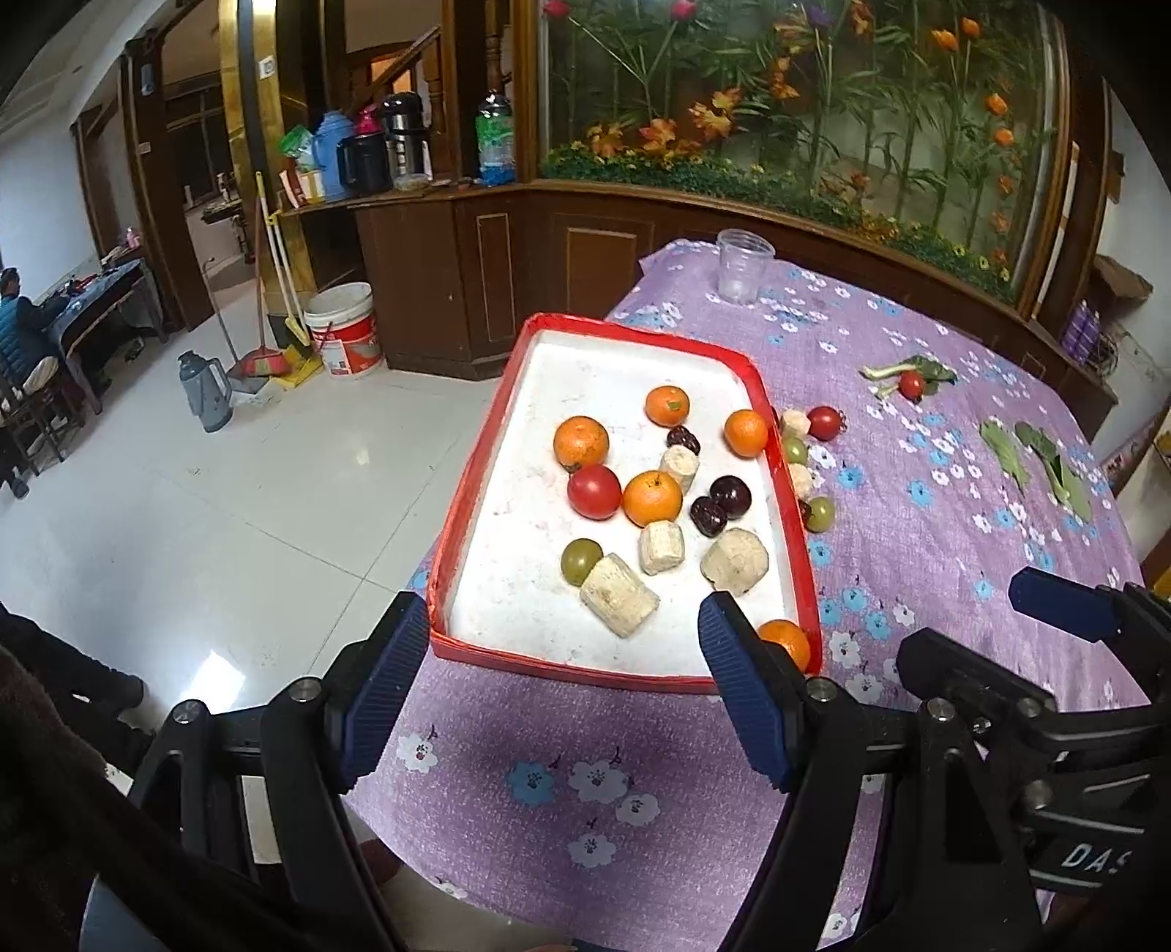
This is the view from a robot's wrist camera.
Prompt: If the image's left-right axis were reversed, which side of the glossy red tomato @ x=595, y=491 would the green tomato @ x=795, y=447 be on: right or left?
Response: Left

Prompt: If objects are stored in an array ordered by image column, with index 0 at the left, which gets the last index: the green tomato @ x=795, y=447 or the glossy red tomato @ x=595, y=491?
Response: The green tomato

